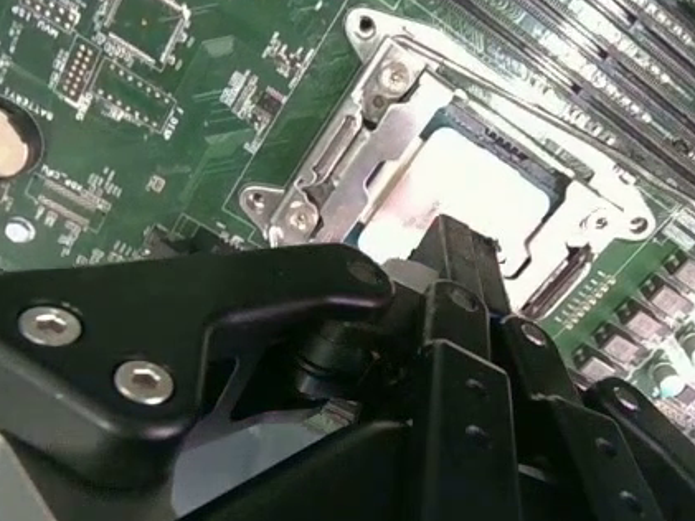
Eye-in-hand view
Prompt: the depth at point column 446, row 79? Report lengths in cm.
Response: 16.7 centimetres.

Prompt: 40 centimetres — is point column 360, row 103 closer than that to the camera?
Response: Yes.

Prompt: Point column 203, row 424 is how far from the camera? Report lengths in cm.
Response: 9.4 centimetres.

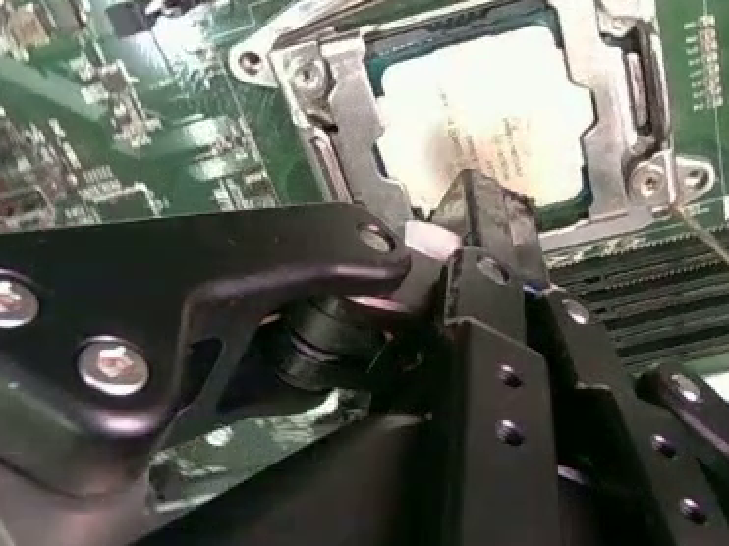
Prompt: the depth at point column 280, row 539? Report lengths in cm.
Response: 6.8 centimetres.

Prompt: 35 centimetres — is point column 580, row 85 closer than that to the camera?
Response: Yes.

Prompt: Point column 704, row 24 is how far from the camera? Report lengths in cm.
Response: 16.7 centimetres.

